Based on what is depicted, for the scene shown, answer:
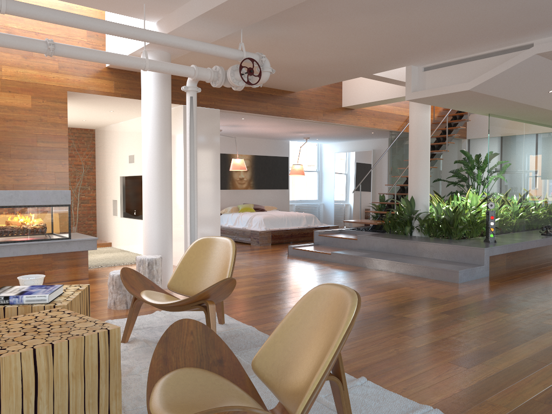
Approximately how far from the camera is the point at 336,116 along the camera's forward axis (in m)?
8.54

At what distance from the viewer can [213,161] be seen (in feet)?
22.8

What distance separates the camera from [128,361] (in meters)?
3.10

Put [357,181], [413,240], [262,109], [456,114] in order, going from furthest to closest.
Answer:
1. [357,181]
2. [456,114]
3. [262,109]
4. [413,240]

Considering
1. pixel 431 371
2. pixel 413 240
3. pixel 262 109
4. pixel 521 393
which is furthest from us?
pixel 262 109

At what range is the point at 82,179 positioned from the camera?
8849mm

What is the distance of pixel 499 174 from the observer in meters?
7.60

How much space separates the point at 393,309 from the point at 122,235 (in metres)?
5.57

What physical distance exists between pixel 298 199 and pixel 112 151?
578 centimetres

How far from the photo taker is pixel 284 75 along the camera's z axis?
6.71 m

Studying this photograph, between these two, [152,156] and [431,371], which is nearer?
[431,371]

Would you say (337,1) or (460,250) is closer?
(337,1)

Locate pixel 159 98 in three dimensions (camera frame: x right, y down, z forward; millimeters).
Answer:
(-1278, -1190, 5236)

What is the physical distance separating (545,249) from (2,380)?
322 inches

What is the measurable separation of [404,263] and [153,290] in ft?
12.1

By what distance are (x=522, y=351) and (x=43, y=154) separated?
516 cm

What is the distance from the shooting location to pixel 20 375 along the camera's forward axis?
5.88ft

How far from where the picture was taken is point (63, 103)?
5.63 m

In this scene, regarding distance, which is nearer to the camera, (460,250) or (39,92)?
(39,92)

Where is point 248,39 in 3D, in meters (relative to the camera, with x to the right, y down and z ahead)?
(-0.29, -1.78, 5.09)

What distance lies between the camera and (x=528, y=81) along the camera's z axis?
18.7 ft

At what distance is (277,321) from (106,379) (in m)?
2.12

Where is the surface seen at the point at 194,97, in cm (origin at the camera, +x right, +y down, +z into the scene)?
(-82, -111, 486)
